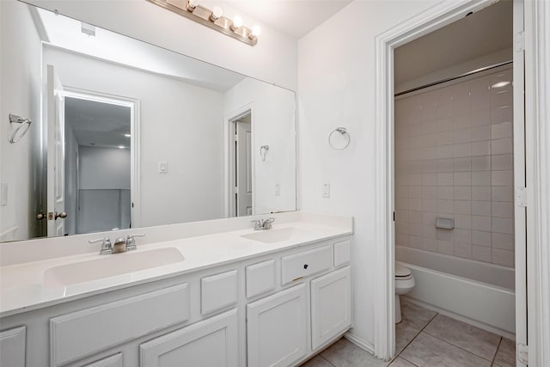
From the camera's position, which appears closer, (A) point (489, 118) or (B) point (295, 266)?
(B) point (295, 266)

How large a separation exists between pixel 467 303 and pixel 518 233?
119 centimetres

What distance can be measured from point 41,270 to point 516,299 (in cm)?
216

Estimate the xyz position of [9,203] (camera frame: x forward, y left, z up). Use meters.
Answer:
(1.02, 1.16, -0.09)

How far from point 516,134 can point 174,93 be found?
189cm

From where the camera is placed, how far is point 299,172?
7.01 ft

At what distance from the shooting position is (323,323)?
1485mm

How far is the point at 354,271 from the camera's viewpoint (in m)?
1.69

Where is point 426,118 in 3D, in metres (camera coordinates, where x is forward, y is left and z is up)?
(2.66, -1.72, 0.74)

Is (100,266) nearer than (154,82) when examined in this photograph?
Yes

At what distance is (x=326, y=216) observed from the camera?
6.12ft

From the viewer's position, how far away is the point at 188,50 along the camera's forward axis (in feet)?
5.10

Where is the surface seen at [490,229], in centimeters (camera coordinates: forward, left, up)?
(223, -205, -44)

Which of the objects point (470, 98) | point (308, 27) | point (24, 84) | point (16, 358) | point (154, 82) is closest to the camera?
point (16, 358)

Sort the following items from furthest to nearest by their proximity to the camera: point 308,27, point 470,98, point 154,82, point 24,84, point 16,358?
1. point 470,98
2. point 308,27
3. point 154,82
4. point 24,84
5. point 16,358

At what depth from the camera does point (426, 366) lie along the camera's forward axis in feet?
4.79

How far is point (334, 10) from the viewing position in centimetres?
178

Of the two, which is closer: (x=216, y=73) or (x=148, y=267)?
(x=148, y=267)

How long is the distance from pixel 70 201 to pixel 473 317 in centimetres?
292

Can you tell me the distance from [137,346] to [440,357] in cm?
183

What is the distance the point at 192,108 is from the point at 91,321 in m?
1.28

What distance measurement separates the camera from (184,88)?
5.13 feet

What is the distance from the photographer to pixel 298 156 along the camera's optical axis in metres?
2.14
